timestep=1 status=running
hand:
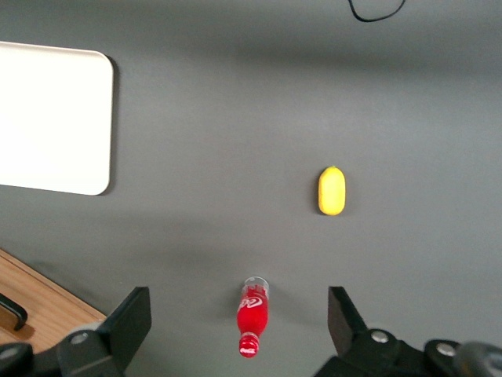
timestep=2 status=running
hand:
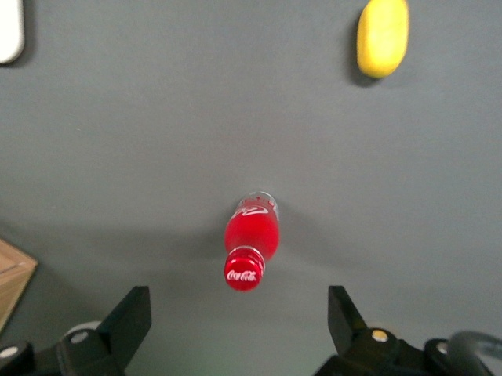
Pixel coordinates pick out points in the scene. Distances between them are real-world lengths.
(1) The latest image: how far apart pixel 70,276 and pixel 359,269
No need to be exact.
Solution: About 39 centimetres
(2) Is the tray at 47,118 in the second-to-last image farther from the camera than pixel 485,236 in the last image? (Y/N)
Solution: Y
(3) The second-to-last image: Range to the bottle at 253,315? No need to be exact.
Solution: About 46 centimetres
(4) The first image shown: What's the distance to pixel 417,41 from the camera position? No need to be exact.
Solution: About 52 centimetres
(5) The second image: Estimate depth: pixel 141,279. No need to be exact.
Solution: About 41 centimetres
